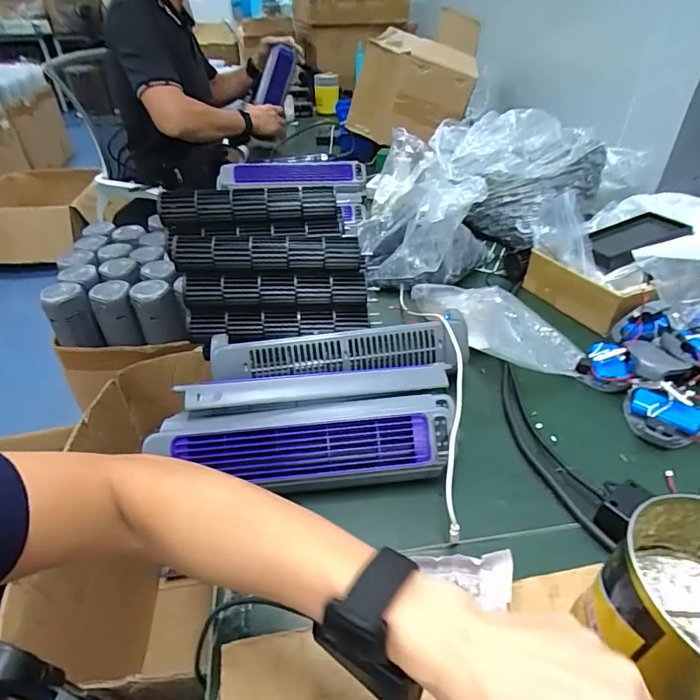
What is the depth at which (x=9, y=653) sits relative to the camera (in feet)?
1.388

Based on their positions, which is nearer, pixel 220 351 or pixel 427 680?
pixel 427 680

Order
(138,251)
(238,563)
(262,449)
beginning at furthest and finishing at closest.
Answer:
1. (138,251)
2. (262,449)
3. (238,563)

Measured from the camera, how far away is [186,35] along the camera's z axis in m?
1.174

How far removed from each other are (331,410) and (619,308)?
42.0cm

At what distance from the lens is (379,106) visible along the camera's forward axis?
1.021 m

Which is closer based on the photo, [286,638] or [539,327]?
[286,638]

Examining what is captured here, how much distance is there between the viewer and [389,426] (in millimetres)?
458

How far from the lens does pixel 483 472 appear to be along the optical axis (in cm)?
48.6

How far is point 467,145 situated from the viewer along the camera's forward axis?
727 millimetres

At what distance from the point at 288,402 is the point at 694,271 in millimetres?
575

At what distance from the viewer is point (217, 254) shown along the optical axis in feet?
1.813

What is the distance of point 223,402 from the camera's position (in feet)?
1.512

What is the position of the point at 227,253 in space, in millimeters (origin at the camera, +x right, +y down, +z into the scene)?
(-144, -114, 551)

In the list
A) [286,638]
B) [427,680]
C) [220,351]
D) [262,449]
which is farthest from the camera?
[220,351]

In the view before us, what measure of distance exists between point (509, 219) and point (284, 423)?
0.592 m

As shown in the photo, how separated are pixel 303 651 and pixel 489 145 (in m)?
0.716

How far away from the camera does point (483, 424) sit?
54.2 cm

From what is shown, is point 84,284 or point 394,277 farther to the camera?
point 84,284

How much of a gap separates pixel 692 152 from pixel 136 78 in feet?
3.439

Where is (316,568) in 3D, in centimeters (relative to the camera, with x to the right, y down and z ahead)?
(-1.8, 11.7, 25.0)

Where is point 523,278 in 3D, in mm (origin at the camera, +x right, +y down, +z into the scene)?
(272, -112, 732)

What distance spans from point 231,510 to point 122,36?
128.2 centimetres
